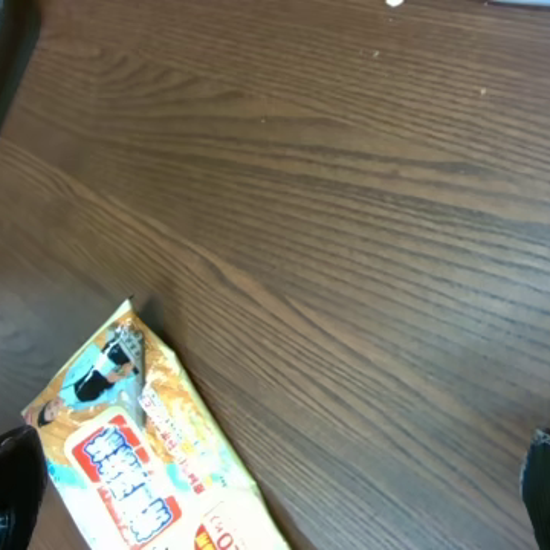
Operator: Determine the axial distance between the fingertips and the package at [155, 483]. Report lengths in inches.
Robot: 6.8 in
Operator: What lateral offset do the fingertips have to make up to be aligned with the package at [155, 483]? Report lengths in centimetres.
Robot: 8.7 cm left
